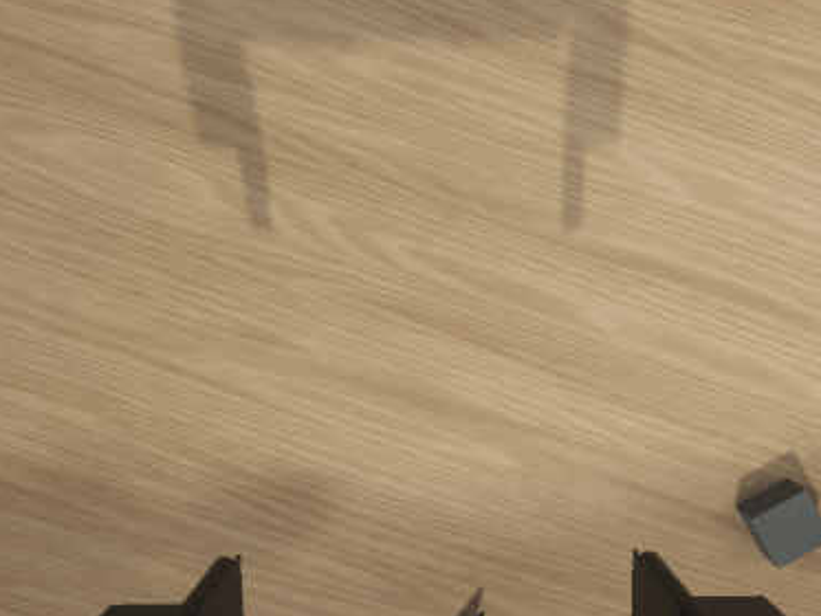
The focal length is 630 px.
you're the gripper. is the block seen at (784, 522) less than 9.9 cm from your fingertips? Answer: No.
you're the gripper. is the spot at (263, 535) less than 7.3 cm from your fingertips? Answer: No.
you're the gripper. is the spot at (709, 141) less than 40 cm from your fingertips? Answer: Yes.
